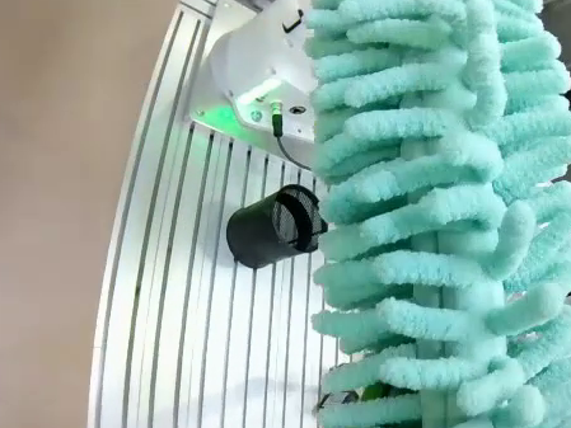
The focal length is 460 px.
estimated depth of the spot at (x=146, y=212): 0.440 meters.
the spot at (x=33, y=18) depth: 0.250 meters.
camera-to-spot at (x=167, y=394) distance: 0.390 meters.
